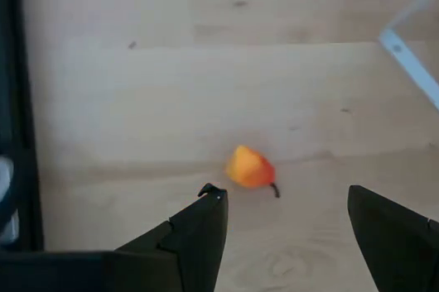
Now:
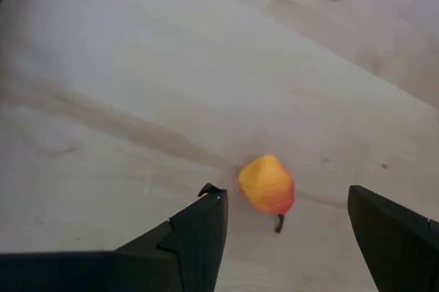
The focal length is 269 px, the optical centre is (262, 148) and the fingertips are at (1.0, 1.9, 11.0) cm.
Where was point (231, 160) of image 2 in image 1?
[217, 160]
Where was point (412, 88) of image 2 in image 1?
[341, 37]
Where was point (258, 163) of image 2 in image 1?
[234, 155]
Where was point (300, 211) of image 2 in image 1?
[288, 174]
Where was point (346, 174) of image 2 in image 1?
[316, 132]
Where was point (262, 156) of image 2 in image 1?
[236, 149]
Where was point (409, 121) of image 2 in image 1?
[352, 64]
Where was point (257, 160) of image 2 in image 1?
[233, 153]
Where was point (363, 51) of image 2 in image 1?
[285, 31]
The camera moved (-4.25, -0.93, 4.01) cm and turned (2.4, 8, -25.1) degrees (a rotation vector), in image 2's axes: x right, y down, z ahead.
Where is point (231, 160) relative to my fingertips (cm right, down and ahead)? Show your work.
Same point in image 1: (217, 160)
Lens distortion: small
With the camera's turn undone = (217, 160) rotated by (-2.4, -8, 25.1) degrees = (175, 142)
Shift in x = 175 − 231 = -56 px
Pixels from centre = 175 − 262 = -87 px
Depth = (focal length × move right − pixels from centre × move ahead) ÷ shift = (269 × (-4.25) − (-87) × 4.01) ÷ (-56) = (-1143.25 − (-348.87)) ÷ (-56) = -794.38 ÷ (-56) = 14.2 cm
Right of the camera = (x − centre x) × depth ÷ focal length = (231 − 262) × 14.2 ÷ 269 = -1.6 cm
Down from the camera = (y − centre y) × depth ÷ focal length = (160 − 148) × 14.2 ÷ 269 = 0.6 cm
Offset = (right, down, depth) − fingertips = (-1.6, 0.6, 14.2) − (1.0, 1.9, 11.0) = (-2.6, -1.3, 3.2) cm
Between the fingers? no
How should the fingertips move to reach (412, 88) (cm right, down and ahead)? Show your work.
Same point in image 1: (341, 37)
Lens distortion: small
With the camera's turn undone = (341, 37) rotated by (-2.4, -8, 25.1) degrees = (337, 87)
Shift in x = 337 − 412 = -75 px
Pixels from centre = 337 − 262 = 75 px
Depth = (focal length × move right − pixels from centre × move ahead) ÷ shift = (269 × (-4.25) − 75 × 4.01) ÷ (-75) = (-1143.25 − 300.75) ÷ (-75) = -1444 ÷ (-75) = 19.3 cm
Right of the camera = (x − centre x) × depth ÷ focal length = (412 − 262) × 19.3 ÷ 269 = 10.8 cm
Down from the camera = (y − centre y) × depth ÷ focal length = (88 − 148) × 19.3 ÷ 269 = -4.3 cm
Offset = (right, down, depth) − fingertips = (10.8, -4.3, 19.3) − (1.0, 1.9, 11.0) = (9.8, -6.2, 8.3) cm
Between the fingers? no
